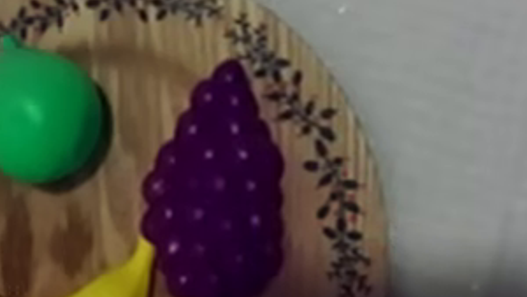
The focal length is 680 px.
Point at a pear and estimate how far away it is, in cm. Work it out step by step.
Pixel: (41, 115)
Endpoints: (18, 180), (61, 57)
Span in pixels = sqrt((61 - 18)^2 + (180 - 57)^2) = 130 px
Physical span: about 6.9 cm
Distance from the camera = focal length * physical span / span in pixels = 680 * 6.9 / 130 = 36.1 cm
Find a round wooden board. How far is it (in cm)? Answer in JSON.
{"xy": [148, 21], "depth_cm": 37.8}
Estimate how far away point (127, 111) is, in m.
0.38
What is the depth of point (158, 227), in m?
0.33
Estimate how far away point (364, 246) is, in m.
0.34
